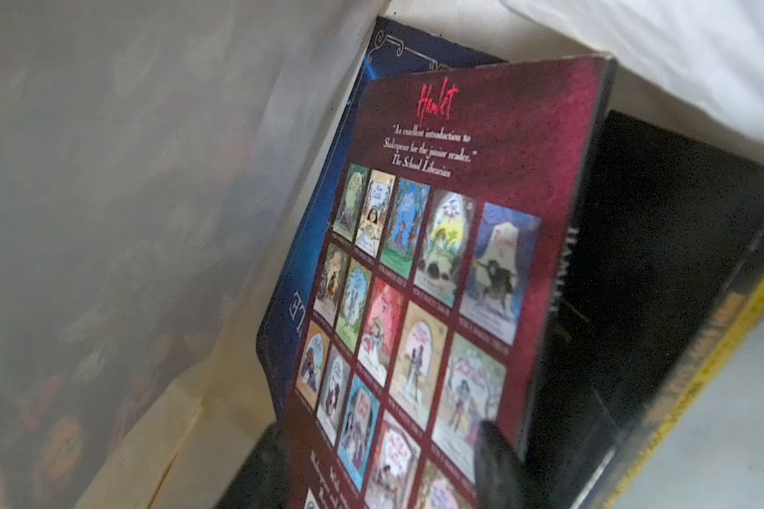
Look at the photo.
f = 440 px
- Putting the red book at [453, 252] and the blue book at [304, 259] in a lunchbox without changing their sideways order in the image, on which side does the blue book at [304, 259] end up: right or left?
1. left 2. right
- 1
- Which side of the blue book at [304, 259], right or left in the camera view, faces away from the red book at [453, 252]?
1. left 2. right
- 1
